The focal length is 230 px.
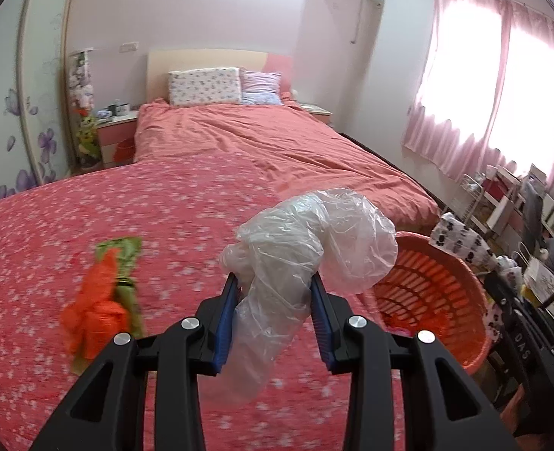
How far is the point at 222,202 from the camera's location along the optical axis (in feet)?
1.17

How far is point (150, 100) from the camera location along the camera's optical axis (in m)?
1.72

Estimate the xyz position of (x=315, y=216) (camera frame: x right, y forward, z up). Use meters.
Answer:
(0.021, 0.127, 0.005)

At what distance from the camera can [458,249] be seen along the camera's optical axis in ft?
0.53

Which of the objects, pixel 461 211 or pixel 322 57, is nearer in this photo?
pixel 461 211

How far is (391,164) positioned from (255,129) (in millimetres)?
1925

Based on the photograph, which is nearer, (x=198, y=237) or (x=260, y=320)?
(x=260, y=320)

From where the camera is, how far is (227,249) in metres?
0.12

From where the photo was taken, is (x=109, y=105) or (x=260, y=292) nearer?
(x=260, y=292)

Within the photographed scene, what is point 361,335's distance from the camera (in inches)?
2.74

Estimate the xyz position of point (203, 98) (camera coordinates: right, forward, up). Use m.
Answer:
(-0.648, 1.780, 1.124)

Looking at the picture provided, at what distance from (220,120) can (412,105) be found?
207.3cm

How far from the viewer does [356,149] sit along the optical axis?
1.47 metres

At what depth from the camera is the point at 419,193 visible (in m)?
1.11

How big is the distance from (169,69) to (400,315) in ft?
7.80

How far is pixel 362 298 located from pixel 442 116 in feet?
8.34

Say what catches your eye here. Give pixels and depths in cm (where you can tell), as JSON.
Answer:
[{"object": "nightstand", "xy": [119, 133], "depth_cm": 154.1}, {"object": "orange basket", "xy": [445, 277], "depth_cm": 37.4}, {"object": "crumpled clear plastic bag", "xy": [309, 239]}, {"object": "floral red cloth", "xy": [124, 209], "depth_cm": 30.7}]

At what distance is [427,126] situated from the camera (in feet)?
6.53
